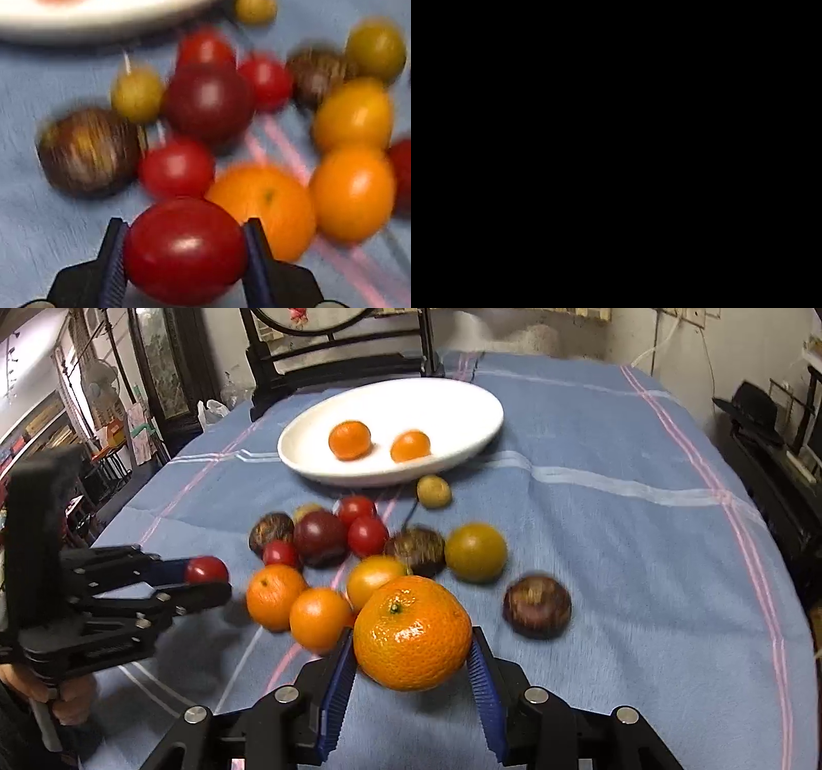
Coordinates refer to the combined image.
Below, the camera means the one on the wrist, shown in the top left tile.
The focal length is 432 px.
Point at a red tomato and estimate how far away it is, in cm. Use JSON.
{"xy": [185, 252], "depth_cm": 10.0}
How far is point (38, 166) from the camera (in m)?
0.19
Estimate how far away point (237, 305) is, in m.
0.15
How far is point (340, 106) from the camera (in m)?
0.19
